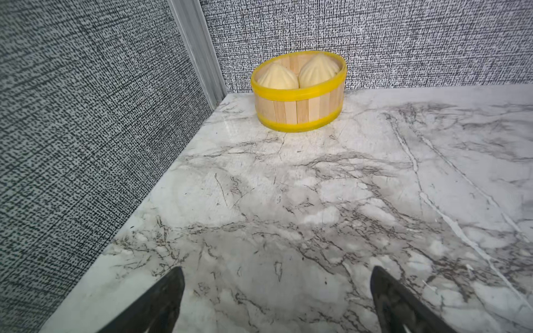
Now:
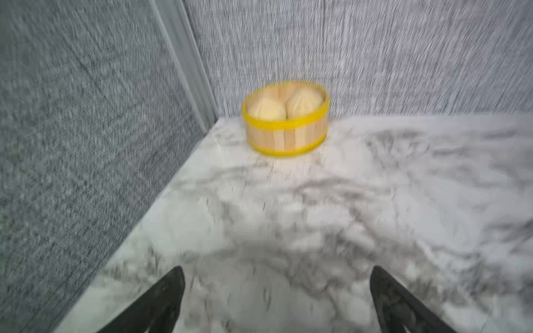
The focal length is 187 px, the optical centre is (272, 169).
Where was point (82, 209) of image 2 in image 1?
[91, 180]
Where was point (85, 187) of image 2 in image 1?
[93, 158]
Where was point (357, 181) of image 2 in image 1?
[376, 155]
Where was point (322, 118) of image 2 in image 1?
[338, 89]
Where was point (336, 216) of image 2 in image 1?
[352, 191]
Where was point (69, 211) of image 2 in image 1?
[78, 180]
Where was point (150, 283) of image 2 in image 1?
[159, 253]
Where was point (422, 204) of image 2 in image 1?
[449, 179]
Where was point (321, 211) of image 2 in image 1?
[336, 186]
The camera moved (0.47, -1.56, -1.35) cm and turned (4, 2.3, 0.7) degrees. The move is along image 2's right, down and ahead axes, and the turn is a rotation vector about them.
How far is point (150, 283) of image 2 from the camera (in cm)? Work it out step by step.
Same point in image 1: (159, 253)
Lens distortion: small, but non-square pixels can throw off triangulation
Depth by eye: about 18.9 cm
